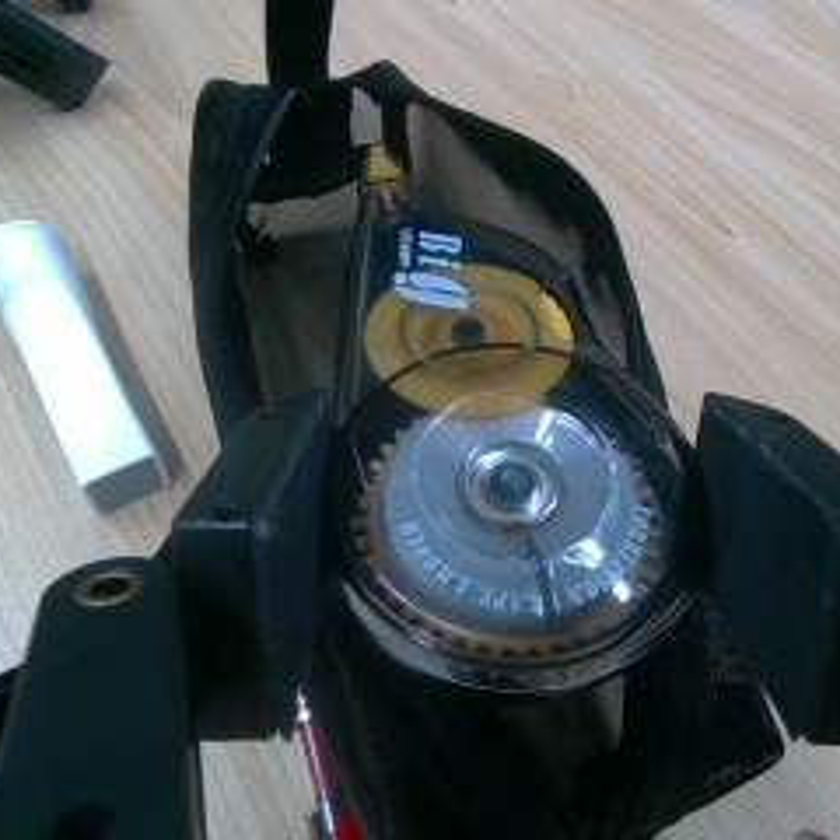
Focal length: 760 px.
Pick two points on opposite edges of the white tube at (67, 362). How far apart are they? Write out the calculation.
True size: about 1.9 cm
Endpoints: (32, 380), (101, 346)
Apparent size = sqrt((101 - 32)^2 + (380 - 346)^2) = 77 px
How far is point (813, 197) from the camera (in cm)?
29.7
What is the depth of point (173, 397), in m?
0.219
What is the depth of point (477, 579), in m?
0.087
